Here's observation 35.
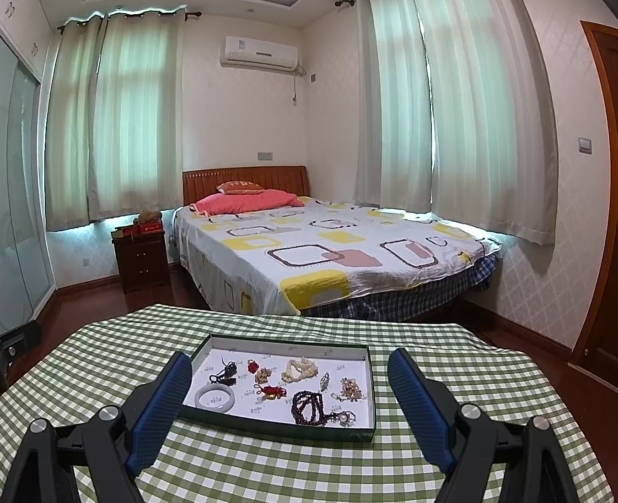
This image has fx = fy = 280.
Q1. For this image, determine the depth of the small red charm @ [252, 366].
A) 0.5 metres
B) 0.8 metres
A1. A) 0.5 metres

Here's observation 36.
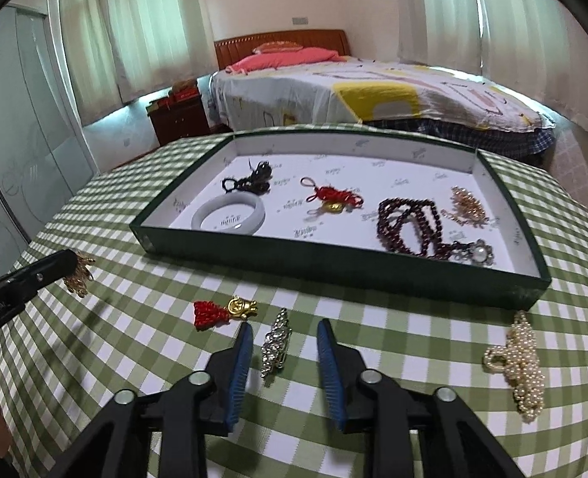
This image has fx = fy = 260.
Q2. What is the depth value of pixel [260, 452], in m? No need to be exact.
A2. 0.1 metres.

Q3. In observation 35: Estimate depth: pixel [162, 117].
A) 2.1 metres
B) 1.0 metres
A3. A) 2.1 metres

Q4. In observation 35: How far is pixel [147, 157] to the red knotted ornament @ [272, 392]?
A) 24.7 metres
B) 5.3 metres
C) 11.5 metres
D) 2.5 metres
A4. D) 2.5 metres

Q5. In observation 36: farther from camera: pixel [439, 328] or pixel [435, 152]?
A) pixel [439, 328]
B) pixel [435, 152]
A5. B) pixel [435, 152]

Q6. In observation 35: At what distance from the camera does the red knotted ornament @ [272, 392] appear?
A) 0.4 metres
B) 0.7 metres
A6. A) 0.4 metres

